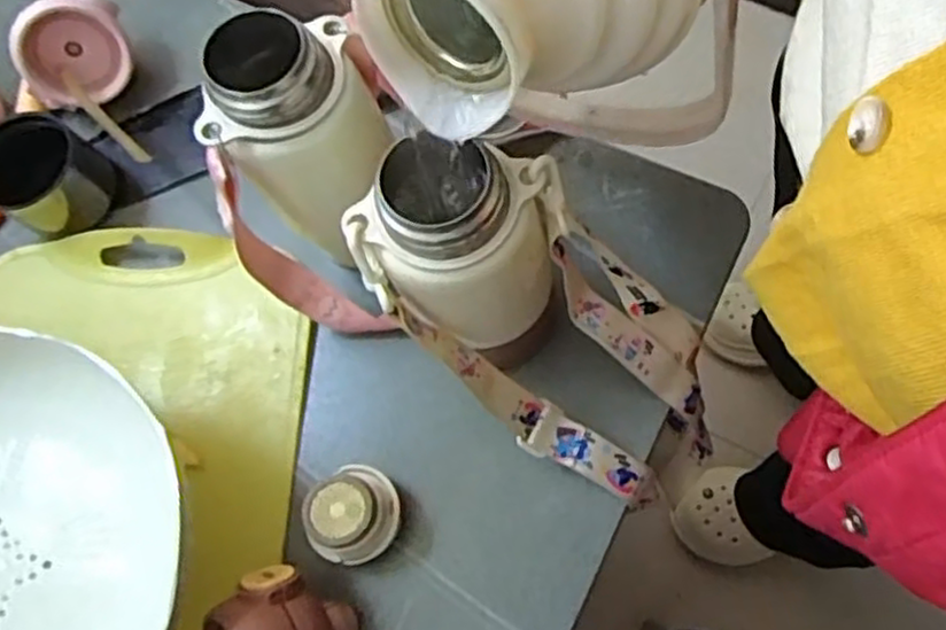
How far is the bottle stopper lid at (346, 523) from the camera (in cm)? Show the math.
Endpoints: (353, 464), (352, 569)
True size ≈ 6.0 cm
Size in the image = sqrt((353 - 352)^2 + (569 - 464)^2) = 105 px
Focal length ≈ 800 px
Distance from the camera = focal length * true size / size in the image = 800 * 6.0 / 105 = 45.7 cm
